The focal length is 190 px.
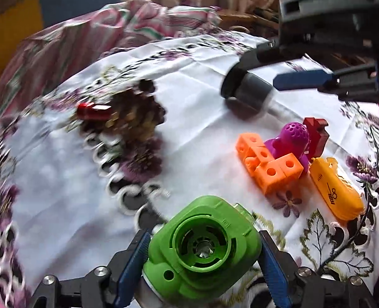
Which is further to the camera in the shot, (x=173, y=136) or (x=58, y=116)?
(x=58, y=116)

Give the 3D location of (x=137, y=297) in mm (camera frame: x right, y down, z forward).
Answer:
(-30, 75, 79)

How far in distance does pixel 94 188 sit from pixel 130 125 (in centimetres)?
6.9

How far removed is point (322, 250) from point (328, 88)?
5.60 inches

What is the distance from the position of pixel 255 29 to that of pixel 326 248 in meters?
1.771

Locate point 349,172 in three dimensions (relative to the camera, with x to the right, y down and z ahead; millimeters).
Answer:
(193, 14, 172)

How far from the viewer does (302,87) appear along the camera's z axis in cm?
14.4

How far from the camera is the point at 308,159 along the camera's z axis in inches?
6.98

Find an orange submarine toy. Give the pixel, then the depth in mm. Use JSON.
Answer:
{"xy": [336, 191], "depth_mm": 134}

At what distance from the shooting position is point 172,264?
0.078 meters

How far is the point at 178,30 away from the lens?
465mm

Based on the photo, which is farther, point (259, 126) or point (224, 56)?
point (224, 56)

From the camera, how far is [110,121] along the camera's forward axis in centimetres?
18.1

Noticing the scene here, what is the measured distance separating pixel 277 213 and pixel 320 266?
0.062m

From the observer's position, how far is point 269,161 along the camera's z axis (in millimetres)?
159

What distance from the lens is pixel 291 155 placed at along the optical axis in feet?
0.517

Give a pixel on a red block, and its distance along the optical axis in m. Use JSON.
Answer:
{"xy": [316, 132], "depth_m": 0.168}

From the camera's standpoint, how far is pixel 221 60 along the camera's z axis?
359 mm

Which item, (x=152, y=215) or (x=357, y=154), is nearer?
(x=152, y=215)
